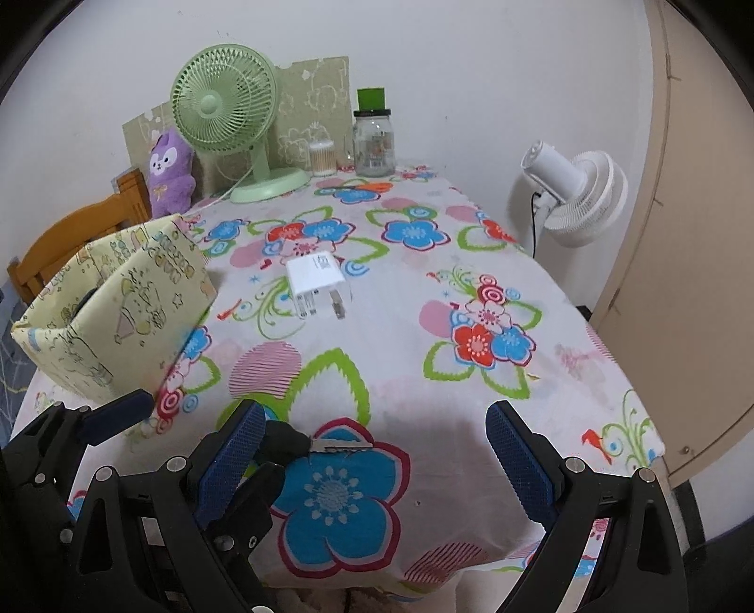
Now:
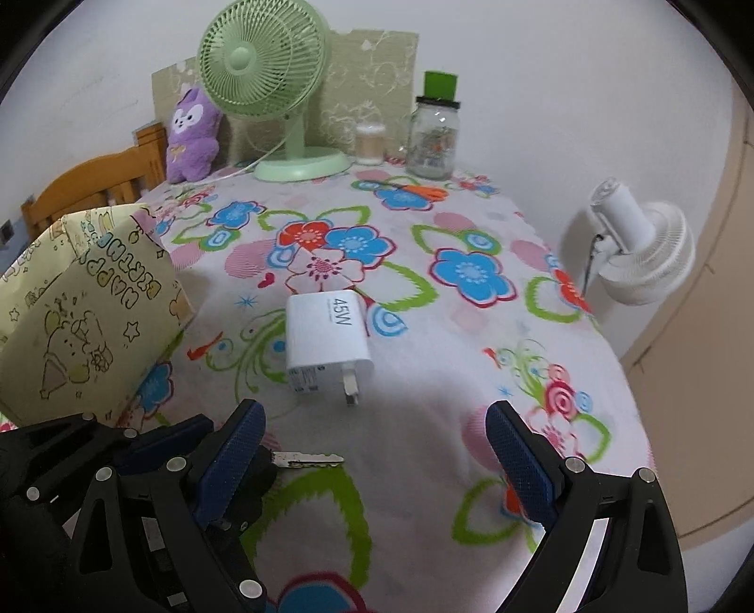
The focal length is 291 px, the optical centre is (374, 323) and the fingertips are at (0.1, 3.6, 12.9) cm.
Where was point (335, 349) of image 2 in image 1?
[323, 279]
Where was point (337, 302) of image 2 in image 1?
[319, 258]
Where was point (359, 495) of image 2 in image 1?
[354, 364]
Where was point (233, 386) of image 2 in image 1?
[257, 326]
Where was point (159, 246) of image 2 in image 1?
[191, 242]
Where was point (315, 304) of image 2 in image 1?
[305, 261]
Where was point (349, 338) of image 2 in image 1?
[331, 273]
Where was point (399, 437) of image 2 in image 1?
[375, 326]
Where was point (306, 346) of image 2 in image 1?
[304, 282]
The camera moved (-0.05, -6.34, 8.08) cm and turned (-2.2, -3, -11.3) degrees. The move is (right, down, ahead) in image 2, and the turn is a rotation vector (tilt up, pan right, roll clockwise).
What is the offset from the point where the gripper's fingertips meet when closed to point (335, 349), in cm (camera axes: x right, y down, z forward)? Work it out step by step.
Same point in image 1: (323, 279)
Lens distortion: small
With the camera's turn undone = (323, 279) rotated by (2.2, 3, 11.3) degrees = (349, 260)
Shift in y = 260 - 349 = -89 px
Pixels from centre = 260 - 323 = -63 px
Depth = (focal length * move down - pixels from centre * move ahead) / shift = (291 * (-6.34) - (-63) * 8.08) / (-89) = (-1844.94 - (-509.04)) / (-89) = -1335.9 / (-89) = 15.0 cm
Right of the camera = (x - centre x) * depth / focal length = (335 - 374) * 15.0 / 291 = -2.0 cm
Down from the camera = (y - centre y) * depth / focal length = (349 - 323) * 15.0 / 291 = 1.3 cm
From the fingertips = (right, down, depth) - fingertips = (-2.0, 1.3, 15.0) - (0.1, 3.6, 12.9) = (-2.1, -2.3, 2.1) cm
Would closing now pinch that exact spot? no
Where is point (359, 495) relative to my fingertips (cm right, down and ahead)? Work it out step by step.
Same point in image 1: (354, 364)
Lens distortion: too large to triangulate
Depth: about 12.0 cm
Right of the camera: about -0.7 cm
Down from the camera: about 8.2 cm
From the fingertips = (right, down, depth) - fingertips = (-0.7, 8.2, 12.0) - (0.1, 3.6, 12.9) = (-0.8, 4.6, -0.9) cm
Would closing now pinch that exact spot? no
